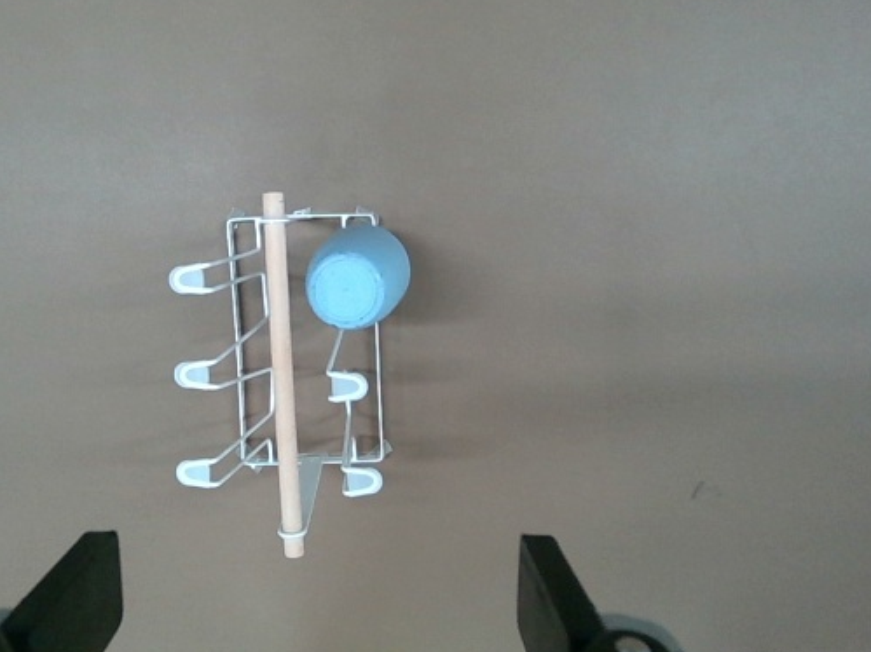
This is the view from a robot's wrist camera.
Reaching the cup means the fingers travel one centimetre to the right, six centimetres up and thirty centimetres forward.
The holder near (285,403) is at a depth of forty-five centimetres.
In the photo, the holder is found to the left of the gripper.
